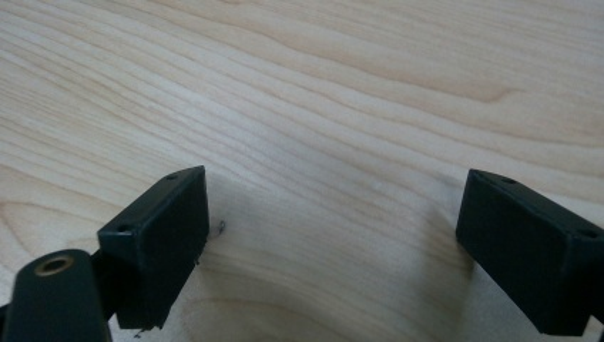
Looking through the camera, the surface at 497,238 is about 0.075 metres away.
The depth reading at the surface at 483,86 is 0.132 metres.
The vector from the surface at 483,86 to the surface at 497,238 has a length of 0.083 metres.
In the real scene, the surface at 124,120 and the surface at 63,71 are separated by 0.043 metres, point to point.
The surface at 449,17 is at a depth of 0.152 metres.
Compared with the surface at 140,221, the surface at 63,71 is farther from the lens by 0.073 metres.
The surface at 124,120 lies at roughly 0.124 metres from the camera.
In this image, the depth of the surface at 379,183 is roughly 0.111 metres.
